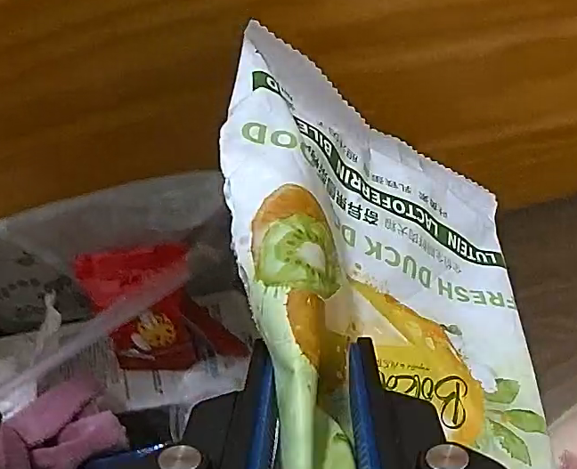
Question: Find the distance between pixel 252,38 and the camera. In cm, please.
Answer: Pixel 252,38 sits about 15.6 cm away.

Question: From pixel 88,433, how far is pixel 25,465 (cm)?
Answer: 4.0 cm

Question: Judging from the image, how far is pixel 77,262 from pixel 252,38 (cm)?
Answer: Looks like 18.9 cm.

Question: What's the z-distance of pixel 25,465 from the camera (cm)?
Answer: It's roughly 24.6 cm from the lens.

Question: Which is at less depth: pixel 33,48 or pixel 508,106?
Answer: Pixel 33,48 is in front.

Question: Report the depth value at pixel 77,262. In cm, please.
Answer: That's 29.2 cm.

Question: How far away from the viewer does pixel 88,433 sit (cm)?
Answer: About 26.8 cm.

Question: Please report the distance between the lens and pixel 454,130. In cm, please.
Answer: The depth is 27.7 cm.

